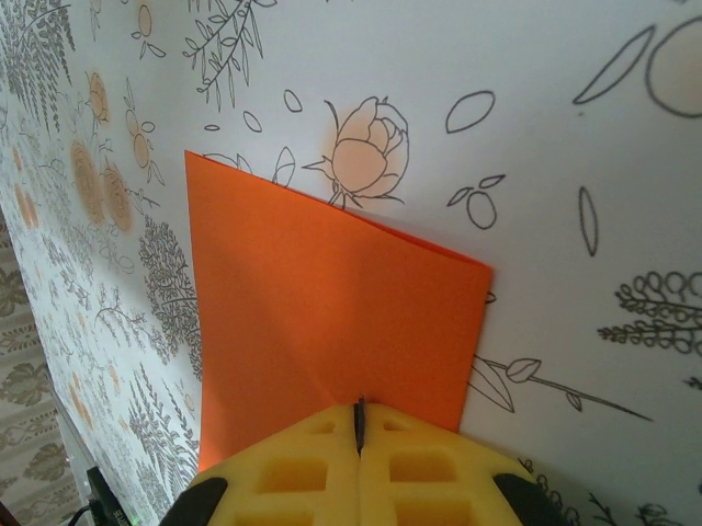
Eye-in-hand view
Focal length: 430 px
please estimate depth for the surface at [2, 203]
About 0.451 metres.
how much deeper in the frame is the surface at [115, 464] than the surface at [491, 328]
That's about 0.294 metres.
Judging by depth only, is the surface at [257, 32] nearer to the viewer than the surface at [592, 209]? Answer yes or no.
No.
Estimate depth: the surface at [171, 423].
That's 0.206 metres.
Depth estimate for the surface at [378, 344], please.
The camera is 0.085 metres from the surface at [378, 344].
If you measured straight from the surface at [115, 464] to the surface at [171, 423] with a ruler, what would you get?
It's about 0.214 metres.
